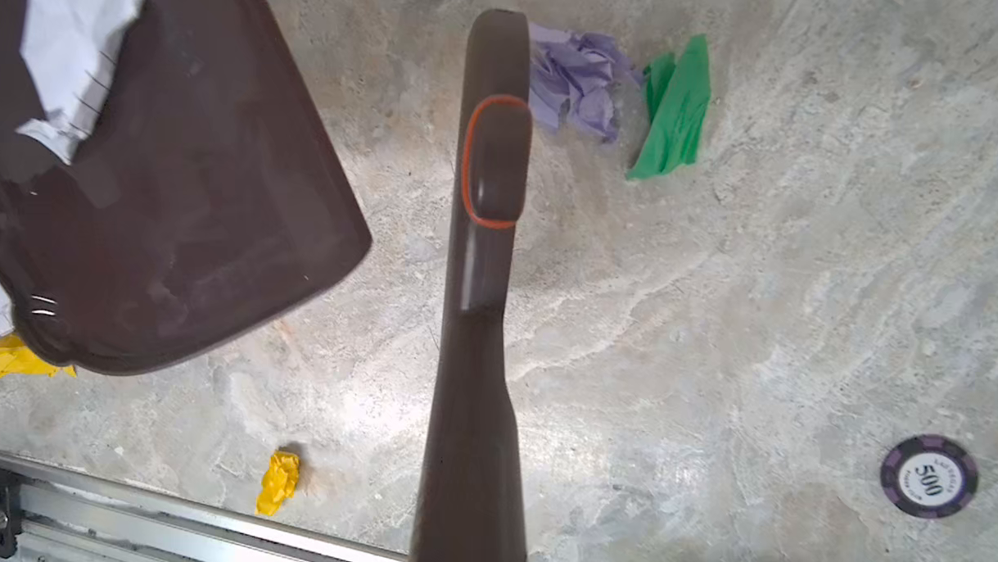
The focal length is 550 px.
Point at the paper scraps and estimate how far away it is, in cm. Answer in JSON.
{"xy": [79, 31], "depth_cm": 18.3}
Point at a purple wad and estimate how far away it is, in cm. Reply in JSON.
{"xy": [579, 84], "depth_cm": 28.8}
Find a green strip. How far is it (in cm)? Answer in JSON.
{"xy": [677, 113], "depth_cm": 26.7}
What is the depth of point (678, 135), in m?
0.272
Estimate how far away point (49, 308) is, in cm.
22.3
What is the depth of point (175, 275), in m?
0.200
